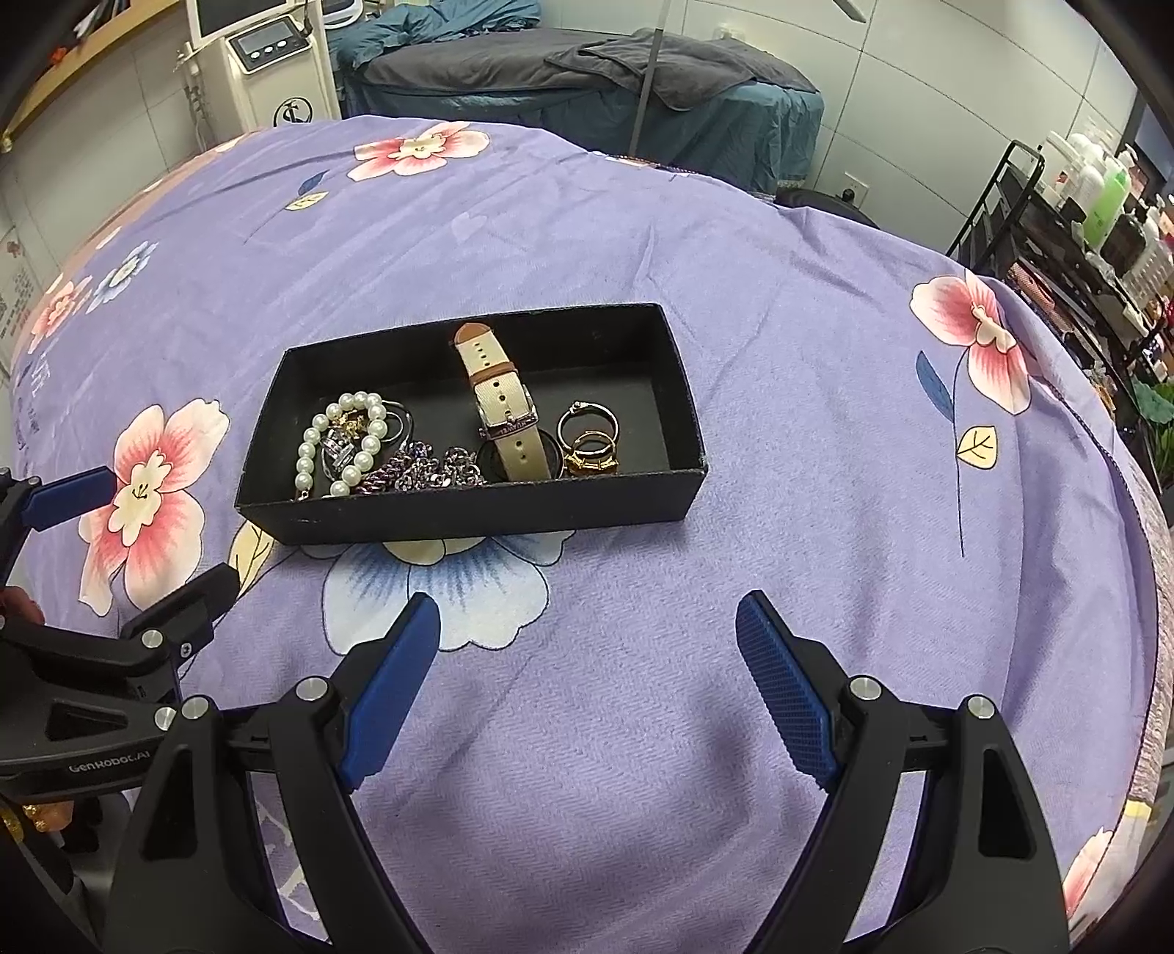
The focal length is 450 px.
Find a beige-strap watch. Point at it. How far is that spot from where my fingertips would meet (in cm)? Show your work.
Where the fingertips would meet: at (588, 598), depth ≈ 12.9 cm
Beige-strap watch: at (507, 412), depth ≈ 15.6 cm
Forward = object depth - fingertip depth = 15.6 - 12.9 = 2.7 cm
Right of the fingertips ≈ -2.8 cm
Down from the fingertips ≈ -5.8 cm
Distance = √(forward² + right² + down²) = √(2.7² + (-2.8)² + (-5.8)²) = 7.0 cm
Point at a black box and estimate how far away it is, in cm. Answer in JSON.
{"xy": [613, 356], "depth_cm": 22.8}
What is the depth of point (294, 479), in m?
0.197
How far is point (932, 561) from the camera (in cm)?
17.0
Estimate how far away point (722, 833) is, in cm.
11.9
